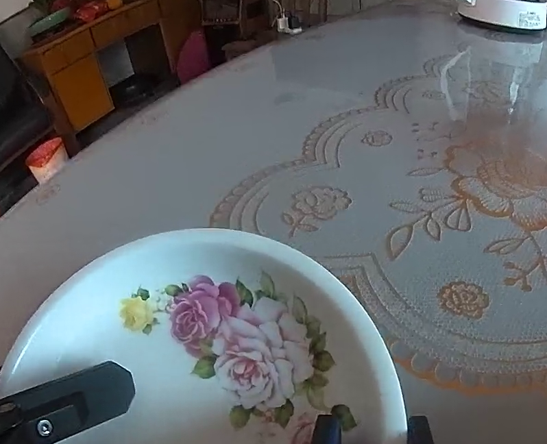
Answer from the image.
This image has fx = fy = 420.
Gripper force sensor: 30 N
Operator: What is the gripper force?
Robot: 30 N
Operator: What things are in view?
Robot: Floral dish, patterned tablecloth, black gripper fingers, wooden furniture, white appliance base.
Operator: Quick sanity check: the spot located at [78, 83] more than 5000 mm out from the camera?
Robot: no
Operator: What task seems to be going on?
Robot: The gripper seems to be reaching for or handling a dish on a table.
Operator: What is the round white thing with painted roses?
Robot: It is a white dish, such as a plate or bowl.
